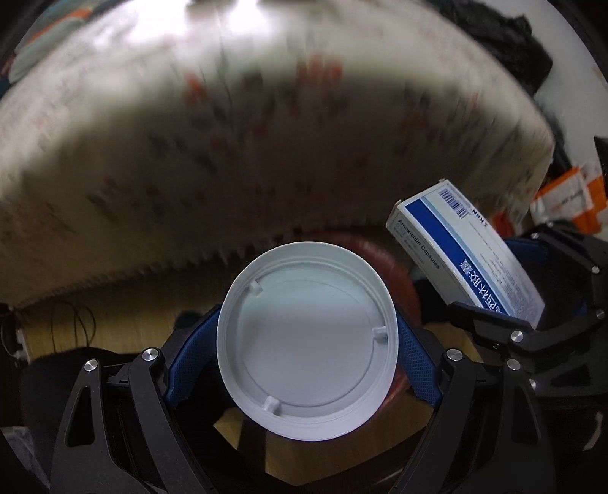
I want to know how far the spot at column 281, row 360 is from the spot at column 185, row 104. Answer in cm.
14.4 cm.
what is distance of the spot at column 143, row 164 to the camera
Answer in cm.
12.5 cm.
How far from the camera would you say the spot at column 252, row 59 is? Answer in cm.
9.8 cm.
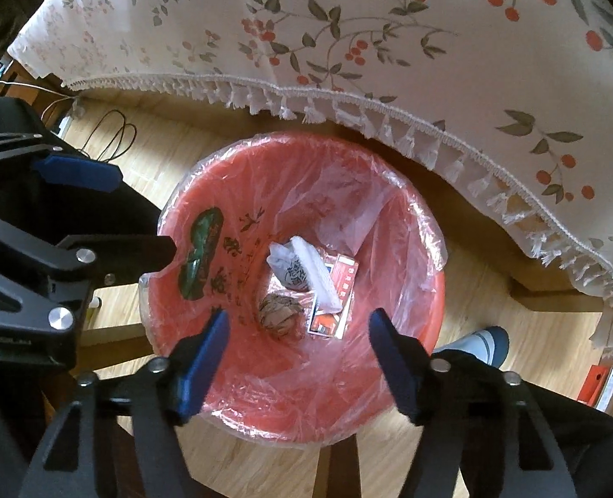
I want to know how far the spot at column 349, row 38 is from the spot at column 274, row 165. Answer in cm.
17.8 cm.
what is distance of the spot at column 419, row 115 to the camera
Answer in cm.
15.9 cm.
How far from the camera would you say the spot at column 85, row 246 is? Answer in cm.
6.9 cm.
